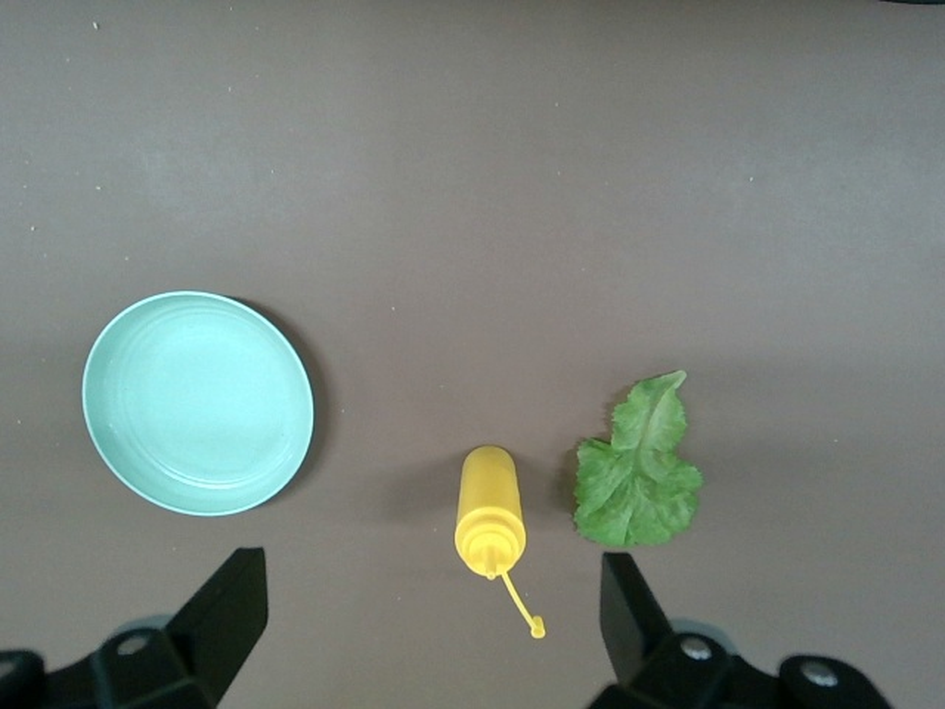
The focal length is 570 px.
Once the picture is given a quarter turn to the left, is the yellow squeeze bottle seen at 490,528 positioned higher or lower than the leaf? Lower.
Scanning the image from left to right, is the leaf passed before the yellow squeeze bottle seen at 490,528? No.
